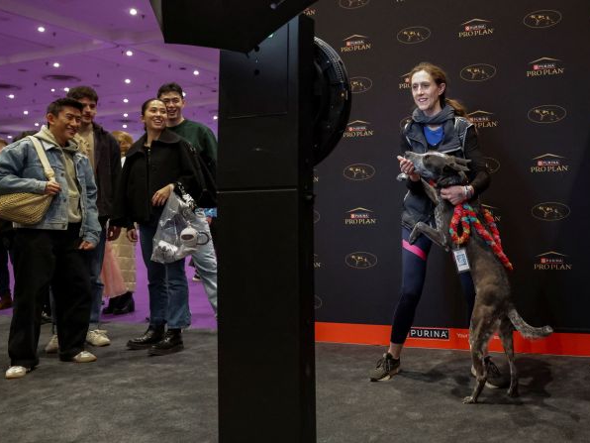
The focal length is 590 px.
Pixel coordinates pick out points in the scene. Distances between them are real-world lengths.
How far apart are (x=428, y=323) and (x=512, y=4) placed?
2411 mm

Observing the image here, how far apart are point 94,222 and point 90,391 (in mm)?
1273

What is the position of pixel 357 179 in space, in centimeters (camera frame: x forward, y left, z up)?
(472, -50, 33)

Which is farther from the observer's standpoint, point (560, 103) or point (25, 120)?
point (25, 120)

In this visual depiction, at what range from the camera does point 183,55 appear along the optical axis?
1367 cm

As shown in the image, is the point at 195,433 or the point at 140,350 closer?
the point at 195,433

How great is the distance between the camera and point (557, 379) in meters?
3.48

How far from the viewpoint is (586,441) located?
2469 millimetres

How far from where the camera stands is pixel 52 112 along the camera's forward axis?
3933mm

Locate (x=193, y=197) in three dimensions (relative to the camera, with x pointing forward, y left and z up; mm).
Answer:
(4432, 757, 177)

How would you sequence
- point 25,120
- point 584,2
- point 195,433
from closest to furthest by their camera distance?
point 195,433 → point 584,2 → point 25,120

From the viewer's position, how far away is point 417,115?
3596 millimetres

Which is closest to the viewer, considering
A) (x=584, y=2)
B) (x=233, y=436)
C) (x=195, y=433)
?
(x=233, y=436)

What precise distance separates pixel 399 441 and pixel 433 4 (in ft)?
10.8

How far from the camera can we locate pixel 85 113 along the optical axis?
4.60 m

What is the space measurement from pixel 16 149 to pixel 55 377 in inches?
57.0

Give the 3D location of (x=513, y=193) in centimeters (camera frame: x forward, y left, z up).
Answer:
(426, -158, 20)

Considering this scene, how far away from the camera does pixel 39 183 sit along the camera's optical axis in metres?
3.71

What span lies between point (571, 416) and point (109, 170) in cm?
373

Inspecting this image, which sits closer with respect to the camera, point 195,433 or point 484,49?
point 195,433

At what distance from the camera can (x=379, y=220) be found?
15.2ft

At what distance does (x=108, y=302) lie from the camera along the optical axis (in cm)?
706

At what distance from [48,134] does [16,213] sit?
2.00ft
